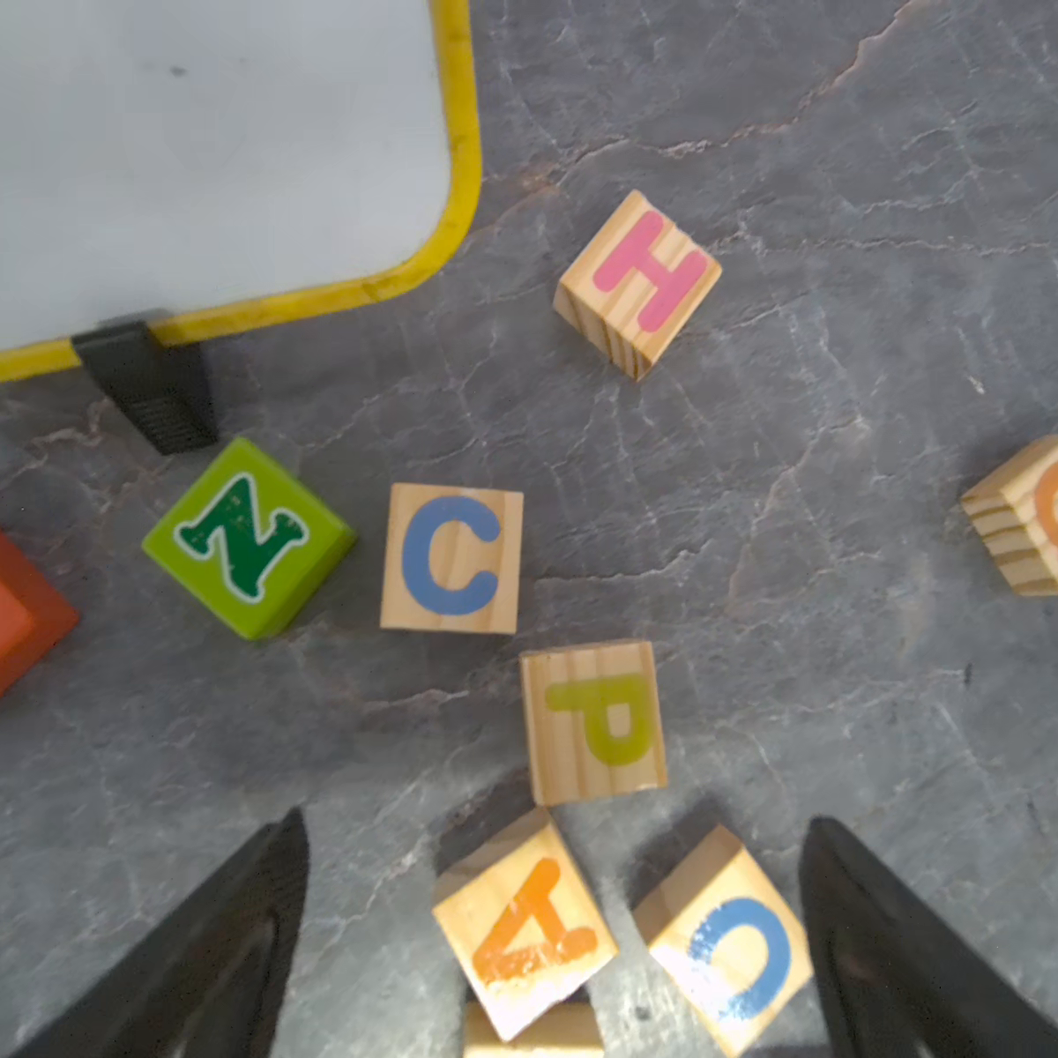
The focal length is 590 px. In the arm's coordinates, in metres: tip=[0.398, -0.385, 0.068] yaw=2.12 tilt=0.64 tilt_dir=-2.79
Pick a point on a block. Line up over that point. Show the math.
Block: pixel (530, 924)
Where the gripper would land: (505, 781)
Offset right in the image ≈ 0.004 m
Offset up in the image ≈ -0.025 m
Image right, in the arm's axes = (cos(yaw), sin(yaw)) = (cos(2.12), sin(2.12)) = (-0.522, 0.853)
Image up, in the arm's axes = (-sin(yaw), cos(yaw)) = (-0.853, -0.522)
Move = offset right × image right + offset up × image up = 0.004 × (-0.522, 0.853) + (-0.025) × (-0.853, -0.522) = (0.019, 0.016) m
New position = tip + move = (0.398, -0.385) + (0.019, 0.016) = (0.417, -0.369) m
Length of the move = √(0.019² + 0.016²) = 0.025 m
Lined up already (within 0.02 m)? 0.025 ≥ 0.02, so no
